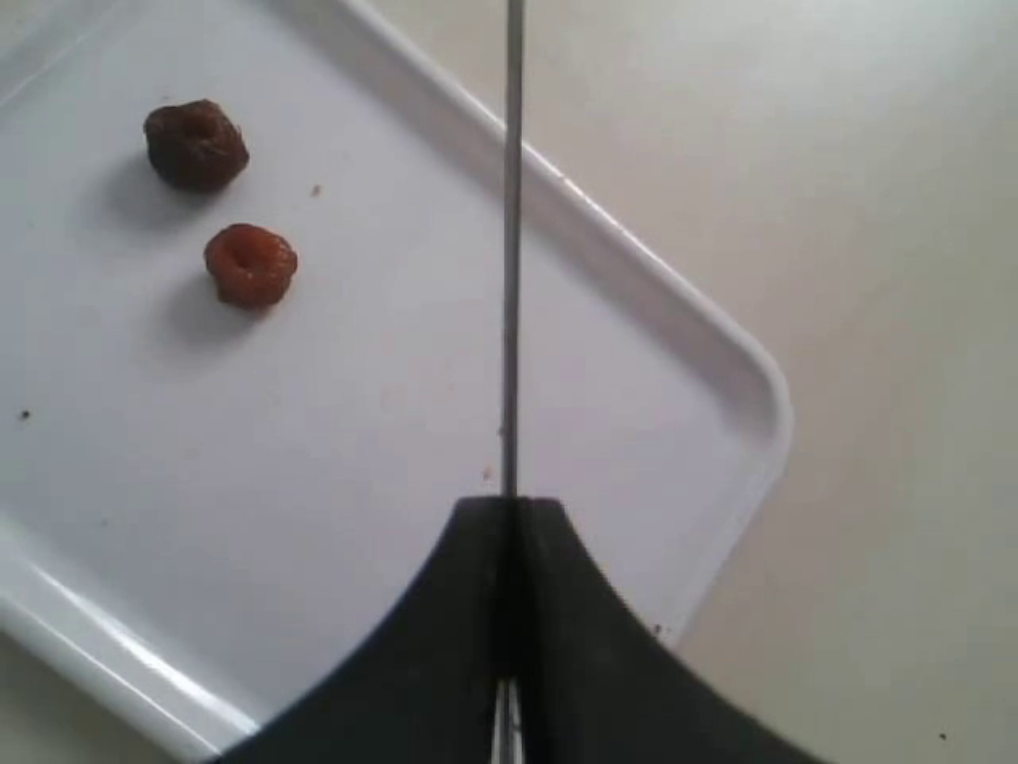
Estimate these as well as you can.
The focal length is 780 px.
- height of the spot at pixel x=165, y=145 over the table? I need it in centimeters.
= 1.7
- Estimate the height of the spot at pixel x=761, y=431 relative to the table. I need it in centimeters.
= 0.0
